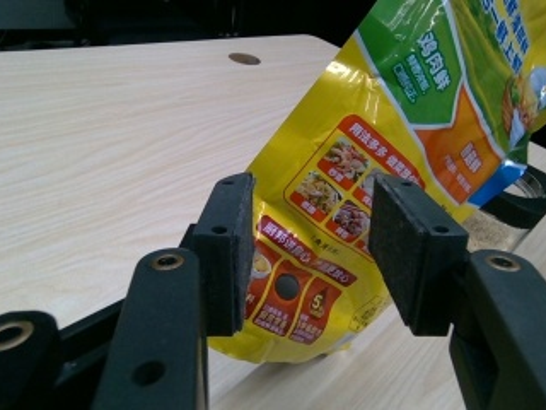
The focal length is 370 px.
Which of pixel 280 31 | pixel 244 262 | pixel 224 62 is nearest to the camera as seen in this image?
pixel 244 262

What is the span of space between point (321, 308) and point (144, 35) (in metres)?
1.242

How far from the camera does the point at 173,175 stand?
0.318 meters

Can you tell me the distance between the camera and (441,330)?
84mm

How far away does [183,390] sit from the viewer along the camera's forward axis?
0.158 ft

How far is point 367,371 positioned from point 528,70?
0.172 meters

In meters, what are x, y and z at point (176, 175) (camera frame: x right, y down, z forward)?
(-0.082, -0.025, 0.318)

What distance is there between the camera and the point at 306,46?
2.247 feet

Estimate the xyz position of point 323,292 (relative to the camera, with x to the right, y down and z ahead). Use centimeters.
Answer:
(2.1, 3.7, 15.6)

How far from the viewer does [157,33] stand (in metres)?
1.204

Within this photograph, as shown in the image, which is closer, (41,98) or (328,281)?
(328,281)

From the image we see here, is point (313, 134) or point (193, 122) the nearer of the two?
point (313, 134)

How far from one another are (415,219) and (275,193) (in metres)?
0.058

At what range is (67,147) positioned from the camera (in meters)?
0.319

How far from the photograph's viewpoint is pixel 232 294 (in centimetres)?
8.2

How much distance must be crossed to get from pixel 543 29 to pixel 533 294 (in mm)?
132

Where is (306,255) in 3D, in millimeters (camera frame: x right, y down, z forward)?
(13, 19, 141)

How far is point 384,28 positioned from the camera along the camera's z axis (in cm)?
10.6

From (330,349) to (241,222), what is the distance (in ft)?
0.410

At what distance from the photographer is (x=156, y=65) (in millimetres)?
484

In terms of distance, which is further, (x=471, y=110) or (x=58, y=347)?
(x=471, y=110)

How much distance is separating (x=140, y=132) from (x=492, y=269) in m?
0.345

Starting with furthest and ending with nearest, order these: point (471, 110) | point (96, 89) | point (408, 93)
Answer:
point (96, 89), point (471, 110), point (408, 93)
